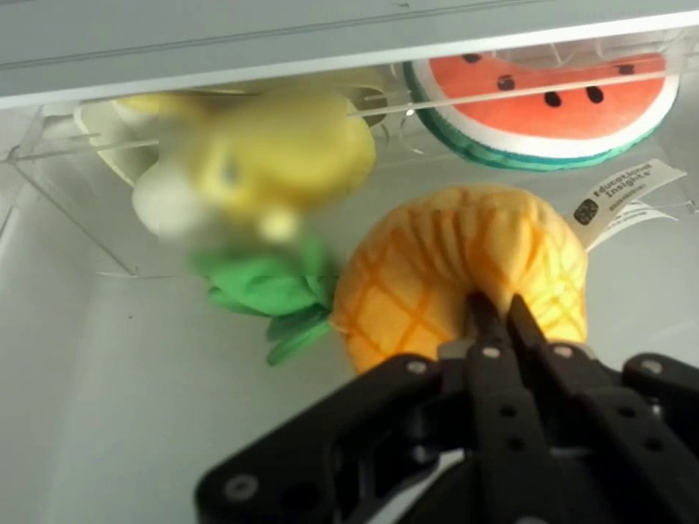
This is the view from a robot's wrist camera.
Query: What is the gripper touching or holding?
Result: A plush pineapple toy
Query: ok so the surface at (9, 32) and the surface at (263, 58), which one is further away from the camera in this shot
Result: The surface at (9, 32).
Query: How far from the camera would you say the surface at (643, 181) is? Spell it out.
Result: Nineteen centimetres.
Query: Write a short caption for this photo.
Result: Robot gripper reaching among plush fruit toys
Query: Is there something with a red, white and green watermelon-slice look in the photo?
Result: Yes, there is one near the top right.
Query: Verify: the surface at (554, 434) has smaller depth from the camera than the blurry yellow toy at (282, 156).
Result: Yes.
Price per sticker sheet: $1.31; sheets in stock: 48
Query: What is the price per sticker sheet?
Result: $1.31
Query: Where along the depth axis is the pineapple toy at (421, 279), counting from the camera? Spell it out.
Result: Seventeen centimetres.
